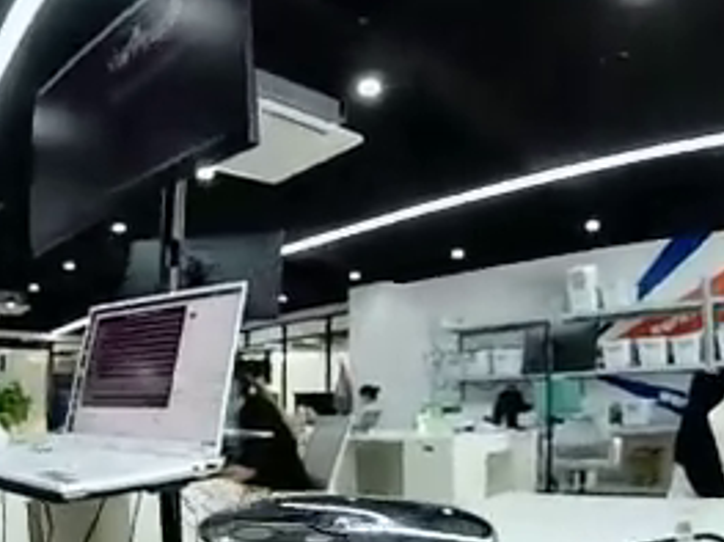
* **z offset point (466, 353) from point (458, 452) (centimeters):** 234
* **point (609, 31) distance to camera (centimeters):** 295
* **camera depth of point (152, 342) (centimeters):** 82
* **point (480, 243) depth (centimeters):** 602
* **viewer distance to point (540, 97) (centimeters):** 369
